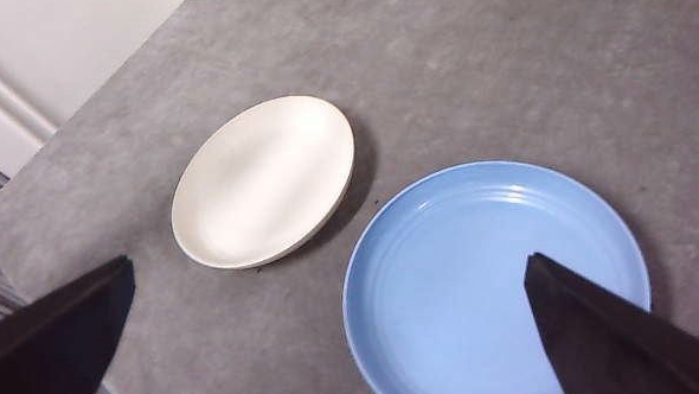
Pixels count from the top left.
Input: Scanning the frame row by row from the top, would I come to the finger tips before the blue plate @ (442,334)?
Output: yes
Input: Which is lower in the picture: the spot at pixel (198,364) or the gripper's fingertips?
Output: the spot at pixel (198,364)
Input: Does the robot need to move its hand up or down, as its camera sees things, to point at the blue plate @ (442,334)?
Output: down
